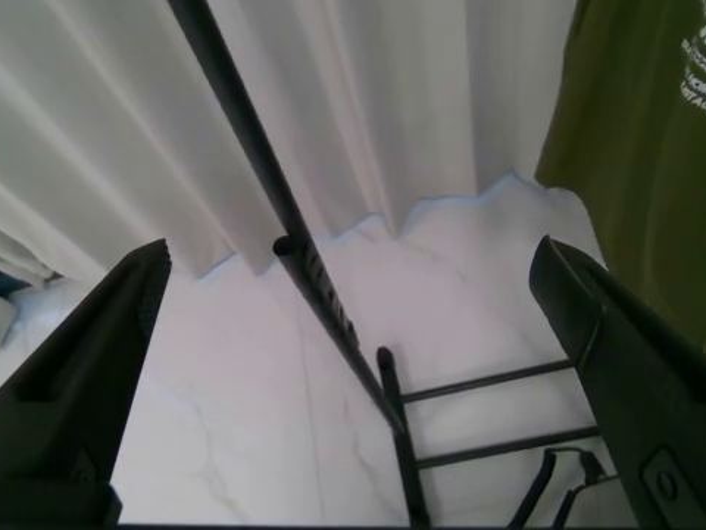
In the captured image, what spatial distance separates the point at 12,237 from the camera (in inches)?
48.32

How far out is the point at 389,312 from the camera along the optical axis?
4.024ft

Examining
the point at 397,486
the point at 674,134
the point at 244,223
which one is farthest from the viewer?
the point at 244,223

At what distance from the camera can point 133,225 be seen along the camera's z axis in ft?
4.076

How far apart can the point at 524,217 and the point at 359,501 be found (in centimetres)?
80.6

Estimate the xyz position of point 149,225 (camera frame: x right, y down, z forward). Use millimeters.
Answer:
(-536, -103, 1216)

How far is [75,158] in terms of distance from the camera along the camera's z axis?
40.56 inches

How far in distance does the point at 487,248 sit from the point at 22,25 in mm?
1108

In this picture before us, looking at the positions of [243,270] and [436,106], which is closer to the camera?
[436,106]

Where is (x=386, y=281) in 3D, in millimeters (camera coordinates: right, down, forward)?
(85, 45, 1276)

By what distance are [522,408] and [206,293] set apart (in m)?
0.880

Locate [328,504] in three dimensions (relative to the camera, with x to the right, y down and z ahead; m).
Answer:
(-0.053, 0.512, 1.016)

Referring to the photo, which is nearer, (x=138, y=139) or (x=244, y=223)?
(x=138, y=139)

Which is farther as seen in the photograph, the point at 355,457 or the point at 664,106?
the point at 355,457

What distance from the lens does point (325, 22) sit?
2.948 feet

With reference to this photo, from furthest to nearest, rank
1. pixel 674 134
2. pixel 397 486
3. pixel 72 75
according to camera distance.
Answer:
pixel 397 486 → pixel 72 75 → pixel 674 134

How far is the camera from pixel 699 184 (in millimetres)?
441

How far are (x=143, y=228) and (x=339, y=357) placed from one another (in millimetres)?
618

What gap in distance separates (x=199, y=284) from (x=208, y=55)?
1.177 m

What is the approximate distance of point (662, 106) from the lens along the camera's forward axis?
1.543 feet

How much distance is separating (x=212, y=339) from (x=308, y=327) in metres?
0.273

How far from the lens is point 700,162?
0.432 m

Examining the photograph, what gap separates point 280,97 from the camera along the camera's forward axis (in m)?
1.004
